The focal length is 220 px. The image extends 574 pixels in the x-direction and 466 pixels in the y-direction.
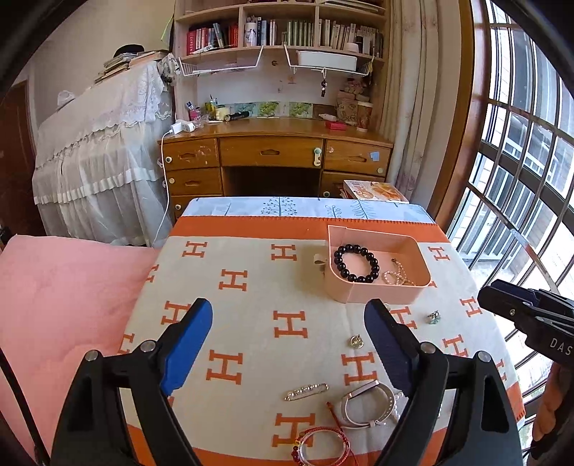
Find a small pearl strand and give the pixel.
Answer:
(398,278)

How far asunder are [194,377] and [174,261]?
0.744ft

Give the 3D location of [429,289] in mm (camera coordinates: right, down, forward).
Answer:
(261, 85, 335)

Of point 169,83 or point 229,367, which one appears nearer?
point 229,367

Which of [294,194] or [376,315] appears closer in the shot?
[376,315]

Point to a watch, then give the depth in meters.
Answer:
(366, 403), 0.203 meters

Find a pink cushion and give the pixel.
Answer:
(65, 294)

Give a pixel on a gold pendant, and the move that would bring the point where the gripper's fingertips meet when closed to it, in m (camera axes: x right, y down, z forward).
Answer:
[356, 341], offset (0.096, 0.099, 0.138)

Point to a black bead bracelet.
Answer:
(356, 262)

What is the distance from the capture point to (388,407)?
195 millimetres

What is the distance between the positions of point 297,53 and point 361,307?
118.6 centimetres

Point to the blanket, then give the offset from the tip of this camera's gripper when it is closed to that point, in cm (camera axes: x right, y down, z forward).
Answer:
[251,287], offset (-5.4, 3.5, 21.3)

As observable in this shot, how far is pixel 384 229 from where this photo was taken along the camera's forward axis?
470mm

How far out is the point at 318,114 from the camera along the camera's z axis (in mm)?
1277

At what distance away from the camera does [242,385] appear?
0.224 meters

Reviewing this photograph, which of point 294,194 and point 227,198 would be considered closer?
point 227,198

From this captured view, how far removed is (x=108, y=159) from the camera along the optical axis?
846 mm

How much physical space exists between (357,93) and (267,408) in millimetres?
1493

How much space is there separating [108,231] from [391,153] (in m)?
1.725

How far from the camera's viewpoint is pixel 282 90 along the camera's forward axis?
1184mm

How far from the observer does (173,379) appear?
0.063 metres

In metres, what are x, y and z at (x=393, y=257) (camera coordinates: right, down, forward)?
(0.211, 0.028, 0.397)

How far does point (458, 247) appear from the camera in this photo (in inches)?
29.68
